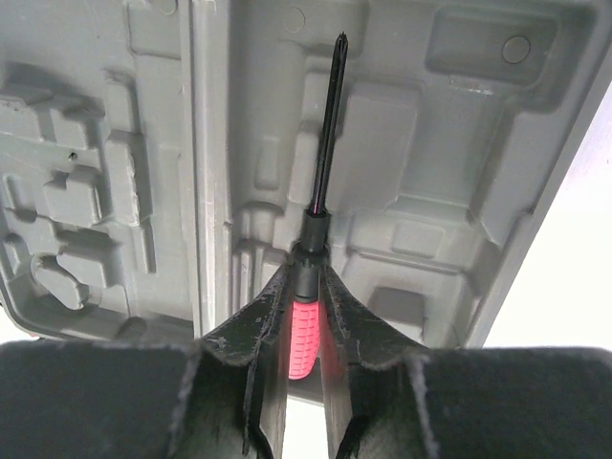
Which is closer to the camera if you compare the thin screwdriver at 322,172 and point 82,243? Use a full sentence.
Between the thin screwdriver at 322,172 and point 82,243, the lens is nearest to the thin screwdriver at 322,172.

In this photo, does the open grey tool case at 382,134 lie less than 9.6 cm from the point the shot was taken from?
no

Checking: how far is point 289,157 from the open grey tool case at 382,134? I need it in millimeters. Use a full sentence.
The vector from point 289,157 to the open grey tool case at 382,134 has a length of 38 mm.

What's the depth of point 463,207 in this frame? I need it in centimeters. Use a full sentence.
Along the camera's viewing axis, point 463,207 is 14.9 cm out.

